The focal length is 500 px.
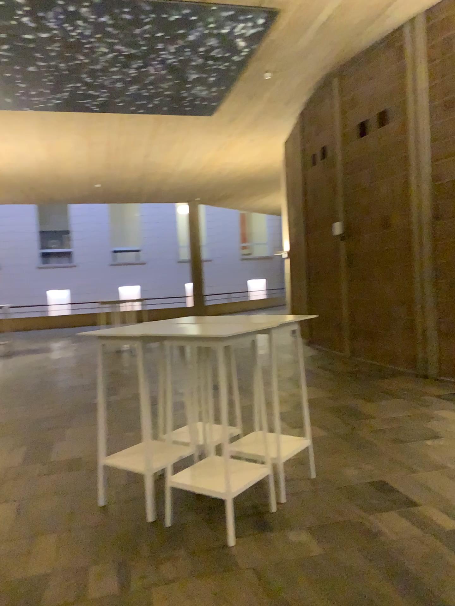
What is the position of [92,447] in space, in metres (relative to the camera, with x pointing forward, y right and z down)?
(4.46, -1.19, 1.34)

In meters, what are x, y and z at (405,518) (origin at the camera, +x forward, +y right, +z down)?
(2.95, 1.05, 1.30)

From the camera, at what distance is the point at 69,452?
4379 millimetres

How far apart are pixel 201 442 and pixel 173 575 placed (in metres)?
1.19

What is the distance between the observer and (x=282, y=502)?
3252mm

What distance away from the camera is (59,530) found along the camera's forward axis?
306cm

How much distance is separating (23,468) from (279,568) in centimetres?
249

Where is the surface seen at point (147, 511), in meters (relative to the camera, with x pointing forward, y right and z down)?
(3.18, -0.50, 1.36)

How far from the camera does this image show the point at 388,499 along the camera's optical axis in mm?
3205

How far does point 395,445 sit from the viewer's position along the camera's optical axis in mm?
4176

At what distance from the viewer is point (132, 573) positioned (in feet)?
8.39

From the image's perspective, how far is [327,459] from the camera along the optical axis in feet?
13.1

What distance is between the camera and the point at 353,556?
259cm

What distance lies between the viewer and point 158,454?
3.39 metres
